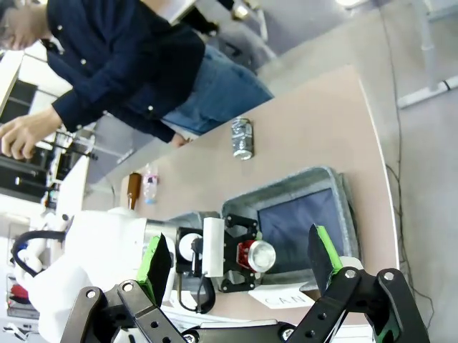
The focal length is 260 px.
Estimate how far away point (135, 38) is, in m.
0.566
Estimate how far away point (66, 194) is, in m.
2.286
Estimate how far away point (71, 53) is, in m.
0.592
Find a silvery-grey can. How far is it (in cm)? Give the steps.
Position in the image: (242, 128)
Edges: (242, 118), (242, 159)
Size in the image = 159 - 118 = 41 px
Real size ≈ 11.9 cm
Depth = focal length × real size / size in the image = 260 × 11.9 / 41 = 75.5 cm
